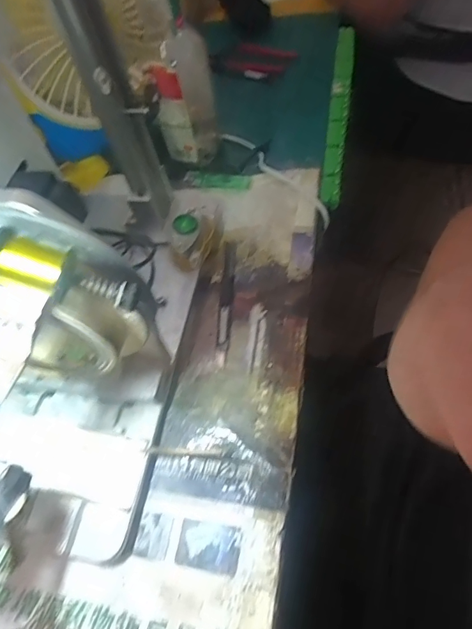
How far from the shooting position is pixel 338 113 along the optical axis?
1.737 feet

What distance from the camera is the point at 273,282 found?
1.394 feet

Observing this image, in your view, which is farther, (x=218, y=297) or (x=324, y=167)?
(x=324, y=167)

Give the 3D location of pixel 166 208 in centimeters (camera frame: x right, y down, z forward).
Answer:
(-7.3, -11.2, 47.0)

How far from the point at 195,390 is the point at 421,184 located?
97.9 cm

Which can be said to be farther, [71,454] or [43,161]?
[43,161]

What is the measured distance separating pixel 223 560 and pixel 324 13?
0.743 meters

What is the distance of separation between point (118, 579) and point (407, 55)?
0.911 m

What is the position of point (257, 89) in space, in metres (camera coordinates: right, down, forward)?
(0.030, -0.314, 0.623)

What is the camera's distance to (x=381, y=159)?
107.1cm

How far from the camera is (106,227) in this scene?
47.6cm

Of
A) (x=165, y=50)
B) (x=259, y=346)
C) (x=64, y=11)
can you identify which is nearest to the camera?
(x=64, y=11)

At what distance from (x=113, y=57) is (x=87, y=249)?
19.4cm

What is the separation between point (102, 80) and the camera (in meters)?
0.332

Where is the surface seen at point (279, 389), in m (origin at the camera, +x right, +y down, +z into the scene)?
(0.036, 0.062, 0.369)

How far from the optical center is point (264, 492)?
0.327m

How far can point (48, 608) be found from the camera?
0.310 m

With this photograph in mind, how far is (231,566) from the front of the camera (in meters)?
0.307

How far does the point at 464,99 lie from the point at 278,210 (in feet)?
2.091

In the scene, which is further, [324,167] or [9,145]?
[324,167]

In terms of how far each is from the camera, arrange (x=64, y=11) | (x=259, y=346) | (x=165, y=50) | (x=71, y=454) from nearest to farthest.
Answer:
1. (x=64, y=11)
2. (x=71, y=454)
3. (x=259, y=346)
4. (x=165, y=50)

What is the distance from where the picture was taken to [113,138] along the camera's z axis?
0.385 metres
